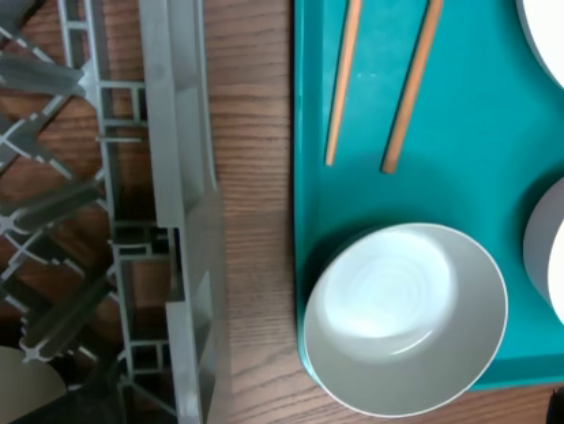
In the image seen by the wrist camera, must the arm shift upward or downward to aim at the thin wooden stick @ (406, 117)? Should be up.
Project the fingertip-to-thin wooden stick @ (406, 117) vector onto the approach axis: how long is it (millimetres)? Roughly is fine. Roughly 194 millimetres.
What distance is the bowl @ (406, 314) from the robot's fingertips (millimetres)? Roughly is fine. That's about 204 millimetres.
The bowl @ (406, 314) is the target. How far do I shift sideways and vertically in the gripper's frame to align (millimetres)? Move the gripper 47 millimetres right and 97 millimetres down.
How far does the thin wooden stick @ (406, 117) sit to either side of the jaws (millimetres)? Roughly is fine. Close to 41 millimetres right.
